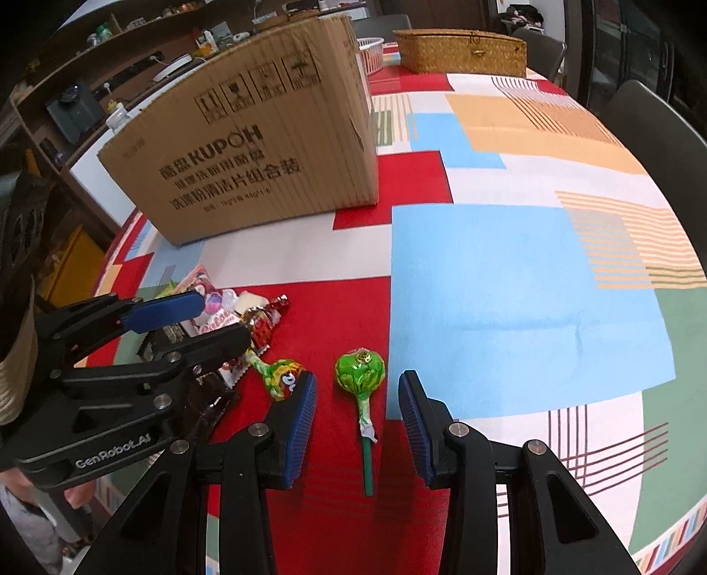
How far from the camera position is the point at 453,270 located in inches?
6.62

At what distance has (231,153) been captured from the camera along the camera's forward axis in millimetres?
158

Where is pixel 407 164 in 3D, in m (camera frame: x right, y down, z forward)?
(0.047, -0.132, 0.231)

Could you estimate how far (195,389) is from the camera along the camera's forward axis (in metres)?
0.154

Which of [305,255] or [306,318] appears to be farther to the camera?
[305,255]

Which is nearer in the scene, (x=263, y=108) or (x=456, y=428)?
(x=456, y=428)

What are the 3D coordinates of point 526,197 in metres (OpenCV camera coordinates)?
(0.142, -0.089, 0.184)

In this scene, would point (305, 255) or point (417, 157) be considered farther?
point (417, 157)

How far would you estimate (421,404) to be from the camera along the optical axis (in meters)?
0.093

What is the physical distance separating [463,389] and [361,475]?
0.235 ft

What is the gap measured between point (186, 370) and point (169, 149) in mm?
169

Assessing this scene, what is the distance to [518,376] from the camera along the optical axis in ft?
0.421

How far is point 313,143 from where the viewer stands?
0.508 ft

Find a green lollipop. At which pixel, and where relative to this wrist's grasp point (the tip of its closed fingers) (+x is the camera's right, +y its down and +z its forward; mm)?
(360, 374), offset (0, -3, 0)

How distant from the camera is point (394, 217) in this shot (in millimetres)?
200

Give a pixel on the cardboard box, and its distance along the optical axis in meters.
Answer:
(265, 146), 0.155 meters

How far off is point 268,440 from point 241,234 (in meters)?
0.212

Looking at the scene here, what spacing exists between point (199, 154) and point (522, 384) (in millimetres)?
261

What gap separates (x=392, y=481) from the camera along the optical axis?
11.9cm
